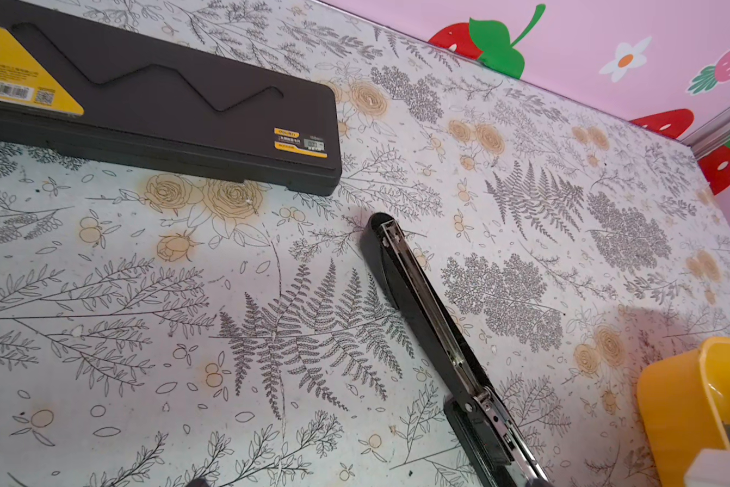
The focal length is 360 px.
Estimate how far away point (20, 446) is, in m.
0.17
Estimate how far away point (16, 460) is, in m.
0.17
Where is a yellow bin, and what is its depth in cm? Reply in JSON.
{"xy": [683, 399], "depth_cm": 30.0}
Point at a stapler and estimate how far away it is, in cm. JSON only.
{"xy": [428, 314], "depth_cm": 25.9}
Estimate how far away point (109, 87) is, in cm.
23.0
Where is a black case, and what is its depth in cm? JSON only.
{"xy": [106, 88], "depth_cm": 22.9}
